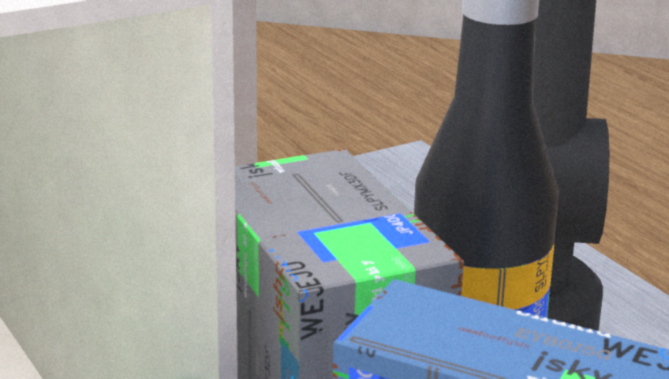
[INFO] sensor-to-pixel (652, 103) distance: 345.7 cm
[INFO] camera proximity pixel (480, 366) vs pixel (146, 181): Pixel (480, 366)
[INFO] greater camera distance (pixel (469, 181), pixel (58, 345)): Pixel (58, 345)
